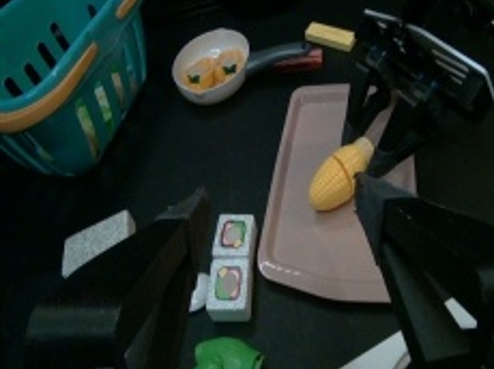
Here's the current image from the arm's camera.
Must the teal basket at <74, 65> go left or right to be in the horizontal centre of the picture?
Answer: right
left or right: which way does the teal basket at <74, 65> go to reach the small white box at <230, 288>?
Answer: right
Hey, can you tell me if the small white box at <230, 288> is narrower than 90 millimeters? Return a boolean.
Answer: true
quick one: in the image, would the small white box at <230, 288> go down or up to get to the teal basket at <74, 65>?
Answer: up
